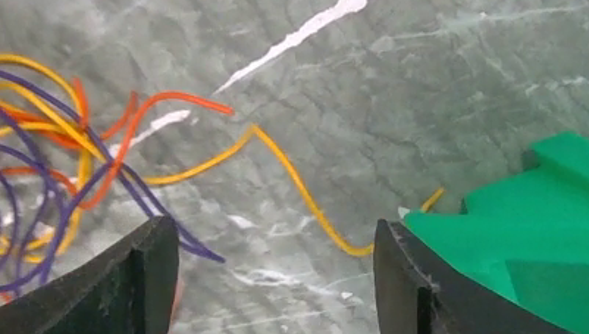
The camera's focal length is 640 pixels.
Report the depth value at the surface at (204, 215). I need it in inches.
8.5 inches

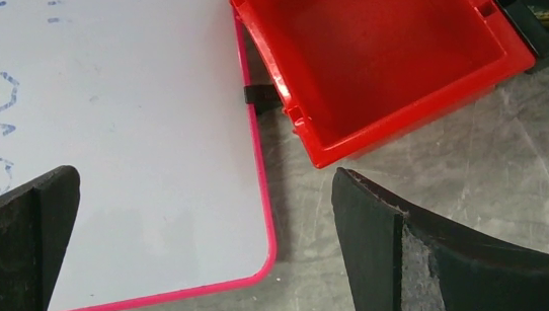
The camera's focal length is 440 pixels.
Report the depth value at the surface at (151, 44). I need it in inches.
12.2 inches

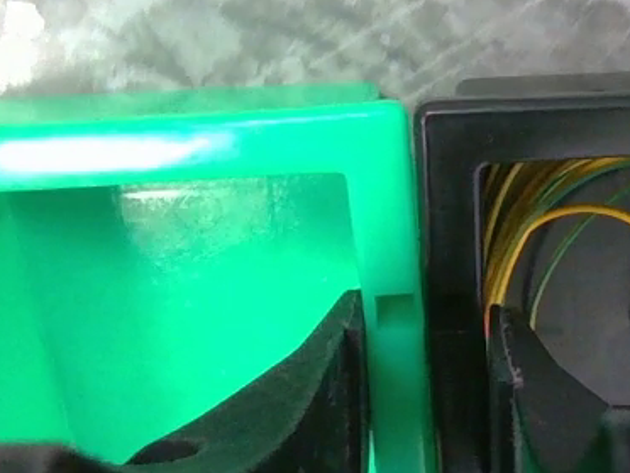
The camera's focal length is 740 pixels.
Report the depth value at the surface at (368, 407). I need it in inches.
4.9 inches

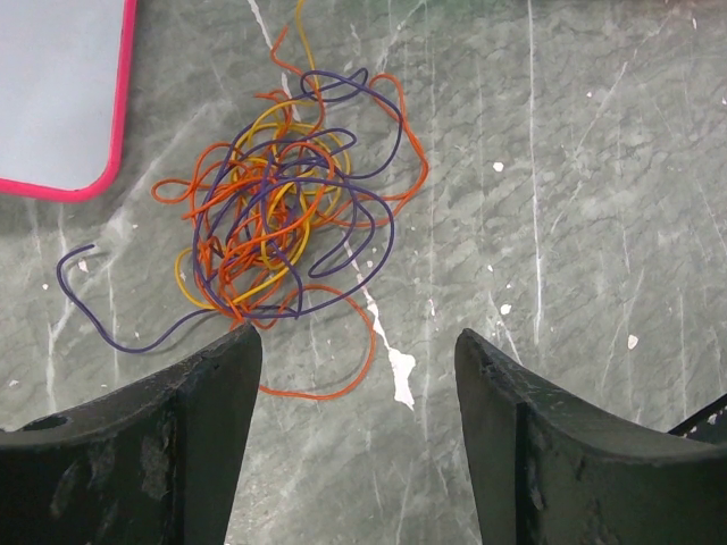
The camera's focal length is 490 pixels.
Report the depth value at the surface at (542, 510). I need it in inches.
2.8 inches

